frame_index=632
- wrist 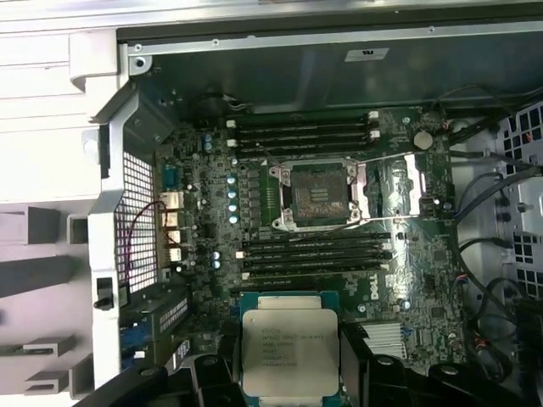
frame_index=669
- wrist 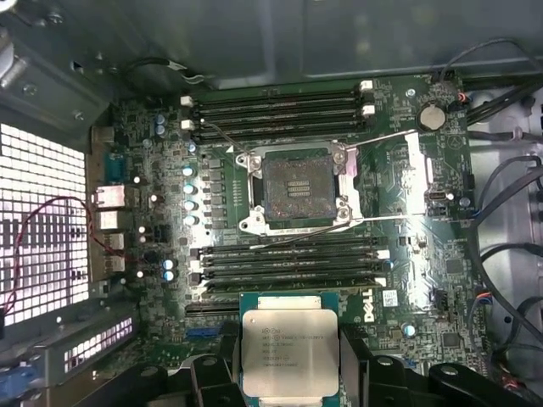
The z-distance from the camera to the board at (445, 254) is 274 mm.
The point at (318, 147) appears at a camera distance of 284 mm.
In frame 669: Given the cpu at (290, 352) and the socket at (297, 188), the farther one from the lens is the socket.
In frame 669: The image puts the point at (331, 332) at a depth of 144 mm.
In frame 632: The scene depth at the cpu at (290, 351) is 144 mm.
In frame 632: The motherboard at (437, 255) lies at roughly 353 mm from the camera.
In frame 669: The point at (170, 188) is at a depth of 291 mm.
